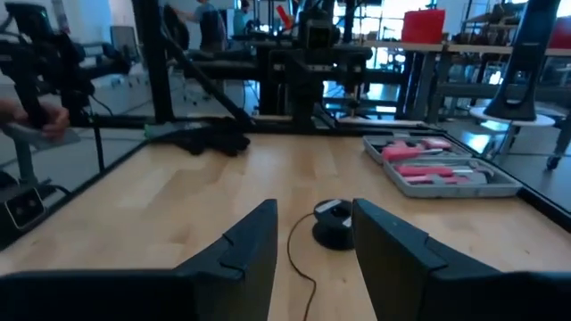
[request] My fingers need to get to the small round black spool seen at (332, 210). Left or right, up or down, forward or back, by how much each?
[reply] 4.6 cm right, then 13.5 cm down, then 23.1 cm forward.
